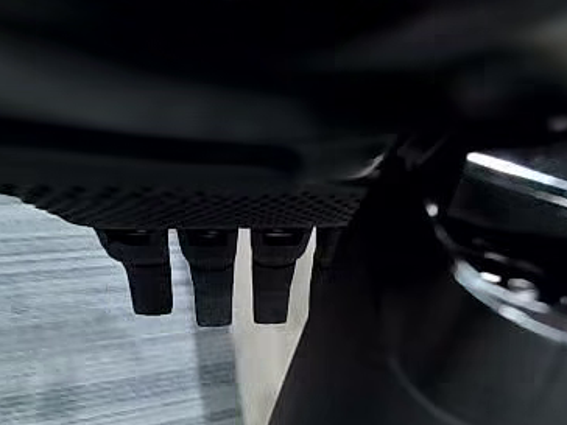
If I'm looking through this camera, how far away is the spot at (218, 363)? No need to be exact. roughly 24 in
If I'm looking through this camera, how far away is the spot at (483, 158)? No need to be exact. roughly 2 in
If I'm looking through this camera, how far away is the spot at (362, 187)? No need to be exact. roughly 3 in
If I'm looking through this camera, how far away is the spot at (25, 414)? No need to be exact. roughly 21 in
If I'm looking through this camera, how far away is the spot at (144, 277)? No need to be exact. roughly 6 in
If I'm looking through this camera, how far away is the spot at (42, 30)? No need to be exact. roughly 2 in
